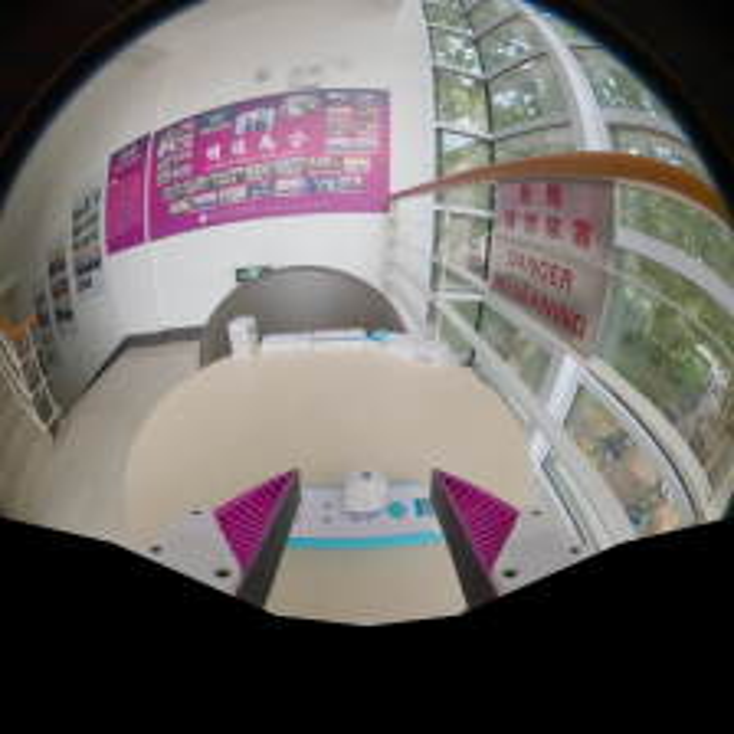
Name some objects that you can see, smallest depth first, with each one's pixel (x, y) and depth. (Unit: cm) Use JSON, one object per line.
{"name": "white power adapter", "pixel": [365, 489], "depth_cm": 21.7}
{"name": "white blue power strip", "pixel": [322, 522], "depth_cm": 22.6}
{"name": "white small box", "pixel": [244, 339], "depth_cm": 54.3}
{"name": "white small box", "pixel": [427, 352], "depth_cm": 54.3}
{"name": "white flat box", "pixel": [404, 348], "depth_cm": 55.8}
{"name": "white flat box", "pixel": [296, 339], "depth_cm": 59.3}
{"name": "white small box", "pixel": [348, 339], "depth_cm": 60.3}
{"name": "dark gray chair", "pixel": [306, 296], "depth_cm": 117.0}
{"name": "purple poster board", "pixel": [289, 152], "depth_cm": 173.1}

